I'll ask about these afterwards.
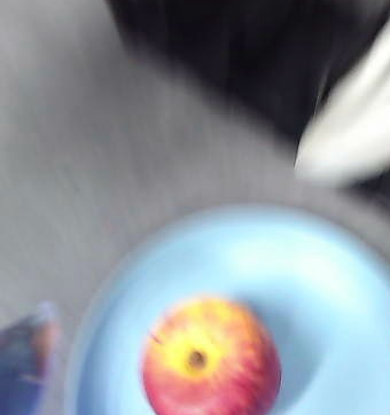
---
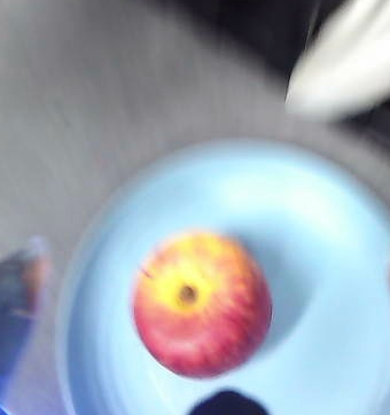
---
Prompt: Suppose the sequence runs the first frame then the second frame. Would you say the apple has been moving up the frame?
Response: yes

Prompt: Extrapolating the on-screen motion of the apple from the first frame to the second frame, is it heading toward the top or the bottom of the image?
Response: the top

